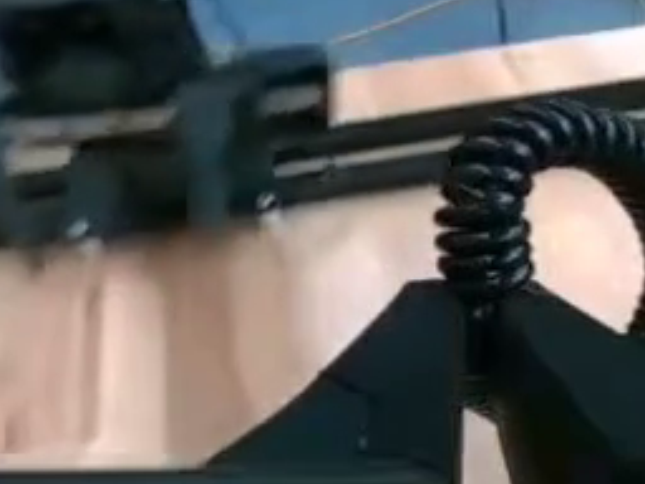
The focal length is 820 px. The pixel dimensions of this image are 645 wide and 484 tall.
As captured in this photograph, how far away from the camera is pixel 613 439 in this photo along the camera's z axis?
67mm

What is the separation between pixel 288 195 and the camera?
57.3 centimetres

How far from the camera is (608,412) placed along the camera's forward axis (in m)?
0.070

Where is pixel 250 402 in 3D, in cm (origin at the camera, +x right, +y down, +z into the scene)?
(-3.8, 8.6, 46.2)

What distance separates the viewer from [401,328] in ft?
0.290

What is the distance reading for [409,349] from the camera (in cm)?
8.3

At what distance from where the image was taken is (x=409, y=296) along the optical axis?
10.0 cm

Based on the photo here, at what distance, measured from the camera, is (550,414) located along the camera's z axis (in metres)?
0.082

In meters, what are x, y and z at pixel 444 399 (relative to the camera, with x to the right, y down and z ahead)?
(0.011, 0.013, 0.072)

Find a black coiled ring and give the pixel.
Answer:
(585, 220)

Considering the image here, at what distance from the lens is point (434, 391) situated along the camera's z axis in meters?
0.074
